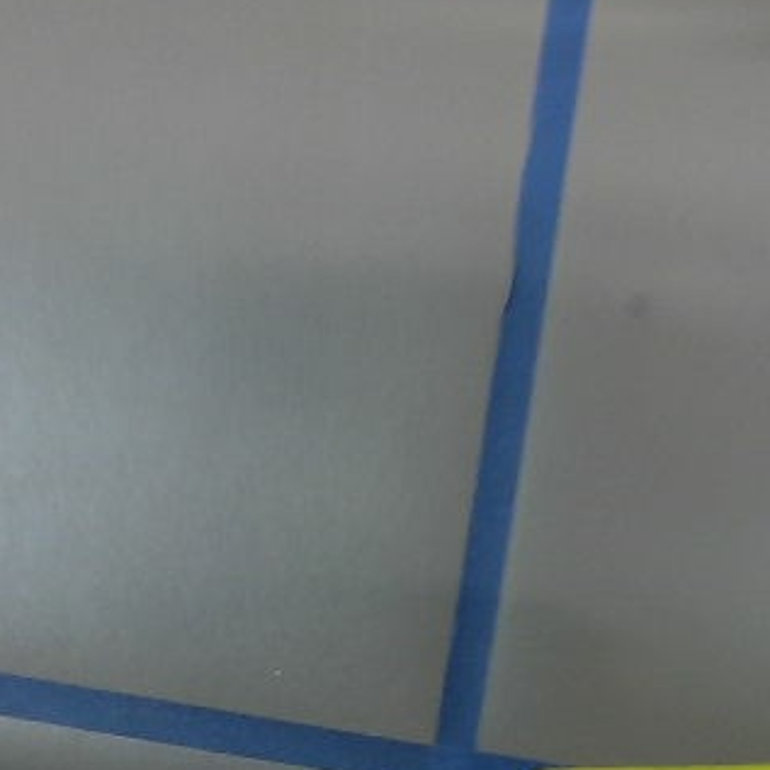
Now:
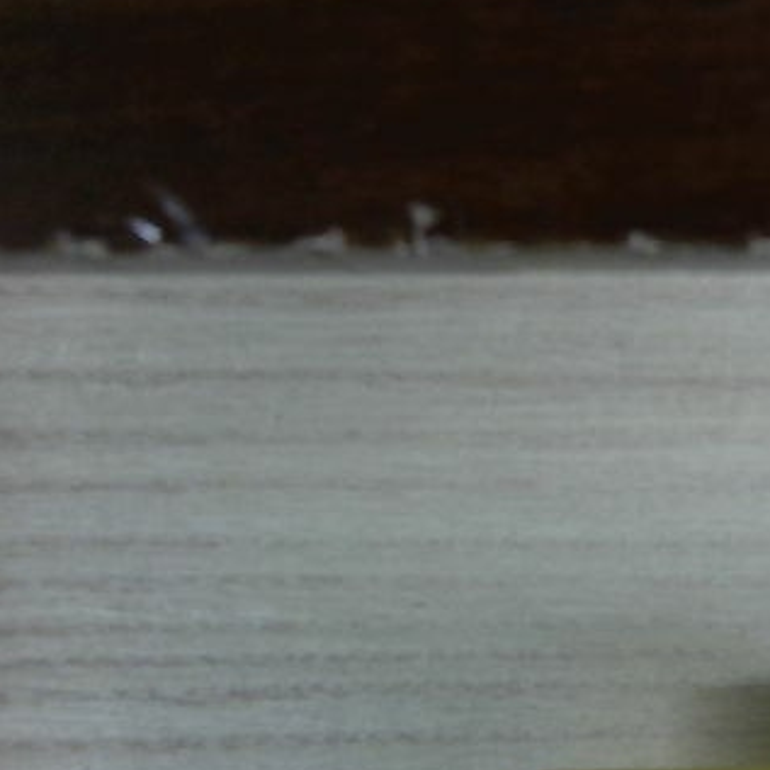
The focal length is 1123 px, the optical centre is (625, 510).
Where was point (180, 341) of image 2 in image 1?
out of view
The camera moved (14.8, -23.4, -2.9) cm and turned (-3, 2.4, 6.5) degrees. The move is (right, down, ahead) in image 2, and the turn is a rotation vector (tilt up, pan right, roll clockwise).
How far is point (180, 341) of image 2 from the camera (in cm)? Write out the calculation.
In image 1: out of view, so can't triangulate
Depth ≈ 17.1 cm
